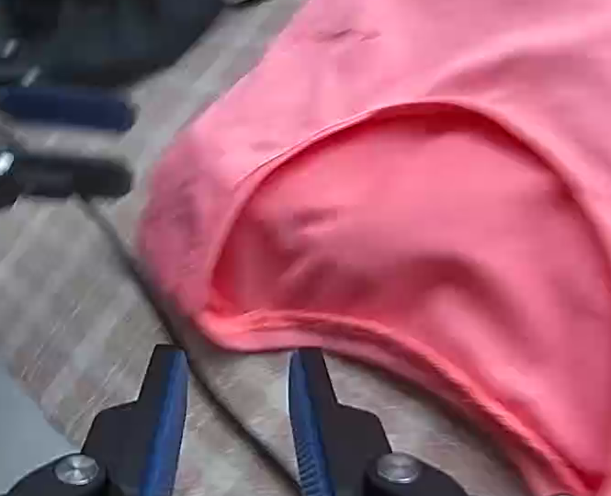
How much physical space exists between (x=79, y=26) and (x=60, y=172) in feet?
0.737

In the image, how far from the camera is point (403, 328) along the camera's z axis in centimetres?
18.6

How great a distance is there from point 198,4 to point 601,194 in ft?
0.883

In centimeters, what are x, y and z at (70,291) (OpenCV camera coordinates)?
(-11.9, 2.3, 27.1)

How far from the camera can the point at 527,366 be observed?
0.159m

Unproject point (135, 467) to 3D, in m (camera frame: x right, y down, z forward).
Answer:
(-0.025, 0.034, 0.079)

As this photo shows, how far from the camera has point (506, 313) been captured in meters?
0.167

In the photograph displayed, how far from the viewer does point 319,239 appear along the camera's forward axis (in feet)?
0.665

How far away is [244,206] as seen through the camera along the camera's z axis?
21.4cm

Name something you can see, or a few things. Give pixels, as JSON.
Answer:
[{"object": "pink shirt", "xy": [557, 173]}]

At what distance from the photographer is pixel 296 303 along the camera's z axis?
21.0 cm

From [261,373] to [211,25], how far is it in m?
0.229

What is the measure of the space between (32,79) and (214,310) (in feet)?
0.379

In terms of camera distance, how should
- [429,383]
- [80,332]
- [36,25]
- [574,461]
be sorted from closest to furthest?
[574,461]
[429,383]
[80,332]
[36,25]

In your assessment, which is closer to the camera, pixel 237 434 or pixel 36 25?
pixel 237 434

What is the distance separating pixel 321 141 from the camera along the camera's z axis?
216 millimetres

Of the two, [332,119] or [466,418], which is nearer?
[466,418]

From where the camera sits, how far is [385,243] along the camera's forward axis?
0.192 m
